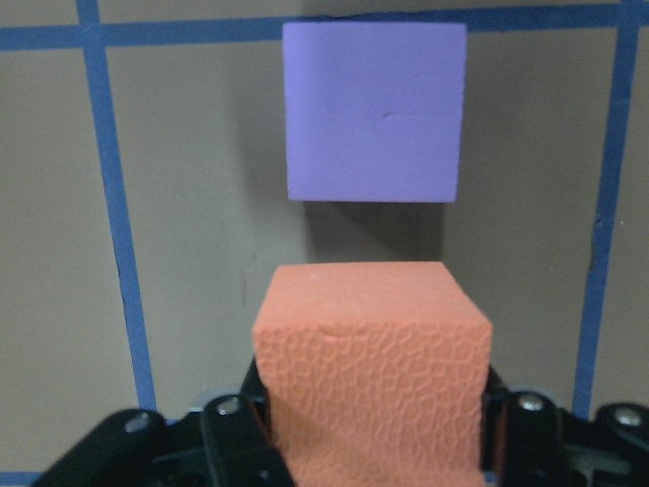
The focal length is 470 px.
Going straight from the orange block seen at column 372, row 349 to the purple block seen at column 375, row 88 covers 8.3 cm.
For the purple block seen at column 375, row 88, the width is 5.7 cm.
Ranking the purple block seen at column 375, row 88 and the orange block seen at column 372, row 349 by depth, the farther comes out as the purple block.
